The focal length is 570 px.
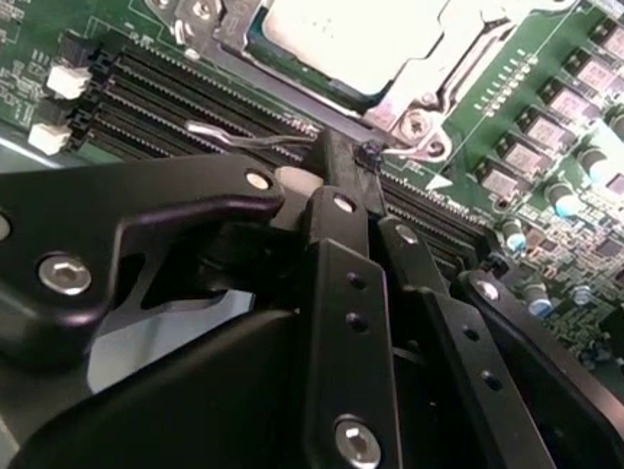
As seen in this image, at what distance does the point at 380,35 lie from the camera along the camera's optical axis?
0.153 metres

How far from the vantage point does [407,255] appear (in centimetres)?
11.7

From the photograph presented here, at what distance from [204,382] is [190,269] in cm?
3.6

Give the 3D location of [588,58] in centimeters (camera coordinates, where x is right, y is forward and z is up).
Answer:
(7.6, 15.6, 4.8)

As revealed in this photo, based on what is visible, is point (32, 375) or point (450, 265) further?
point (450, 265)

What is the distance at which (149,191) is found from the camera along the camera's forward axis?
0.298 feet

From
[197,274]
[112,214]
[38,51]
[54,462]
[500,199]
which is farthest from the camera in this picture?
[500,199]

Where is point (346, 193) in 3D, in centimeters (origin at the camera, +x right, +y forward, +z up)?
(0.7, 12.3, 0.9)

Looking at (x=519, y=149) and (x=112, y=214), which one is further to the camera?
(x=519, y=149)

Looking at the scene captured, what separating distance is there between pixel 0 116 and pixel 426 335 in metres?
0.155

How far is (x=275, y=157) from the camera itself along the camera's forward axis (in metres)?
0.181

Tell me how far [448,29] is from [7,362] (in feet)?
0.434

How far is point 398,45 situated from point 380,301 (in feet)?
0.294

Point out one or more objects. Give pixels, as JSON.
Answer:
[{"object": "wire lever", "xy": [248, 141]}]

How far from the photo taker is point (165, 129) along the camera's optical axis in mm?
177

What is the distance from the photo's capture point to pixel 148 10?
158 mm

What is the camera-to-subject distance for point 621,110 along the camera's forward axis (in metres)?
0.171

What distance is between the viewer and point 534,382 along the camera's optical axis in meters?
0.104
